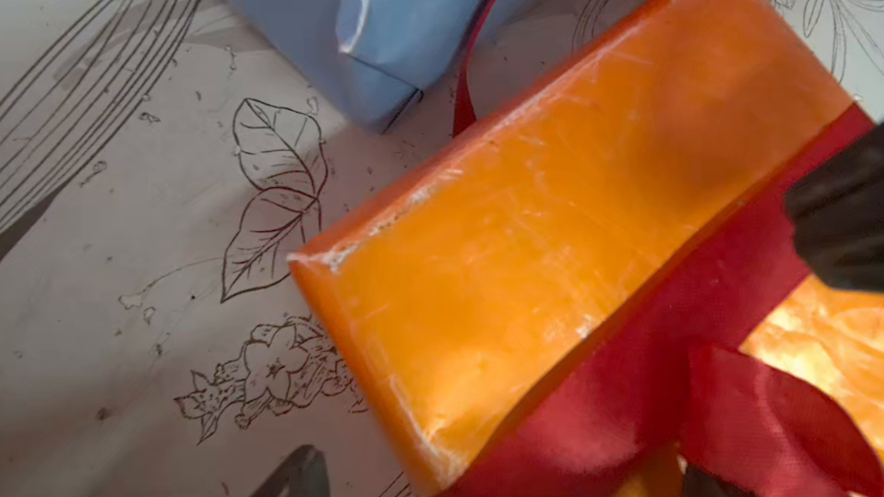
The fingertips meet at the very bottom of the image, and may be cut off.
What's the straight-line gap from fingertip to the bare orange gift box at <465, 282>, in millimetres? Approximately 35 millimetres
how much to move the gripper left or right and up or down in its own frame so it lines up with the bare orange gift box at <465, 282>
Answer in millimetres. 8 millimetres to the left, 29 millimetres up
